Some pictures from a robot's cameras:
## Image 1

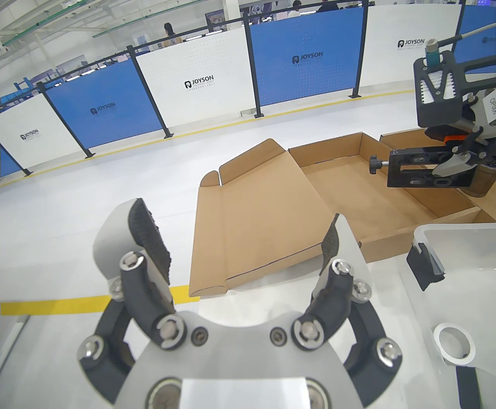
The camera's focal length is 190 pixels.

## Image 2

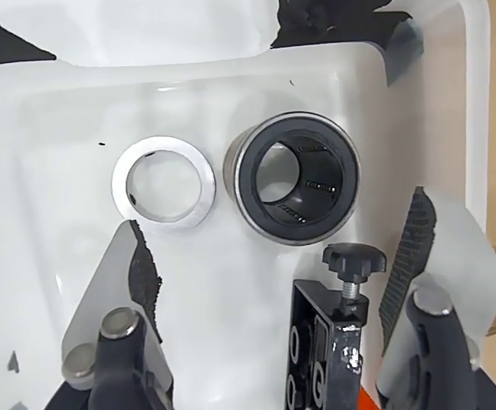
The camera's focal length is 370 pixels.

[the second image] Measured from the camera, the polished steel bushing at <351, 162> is 0.14m away.
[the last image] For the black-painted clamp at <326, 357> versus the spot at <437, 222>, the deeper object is the black-painted clamp at <326, 357>.
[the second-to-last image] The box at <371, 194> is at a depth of 0.40m.
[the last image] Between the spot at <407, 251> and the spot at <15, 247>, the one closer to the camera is the spot at <407, 251>.
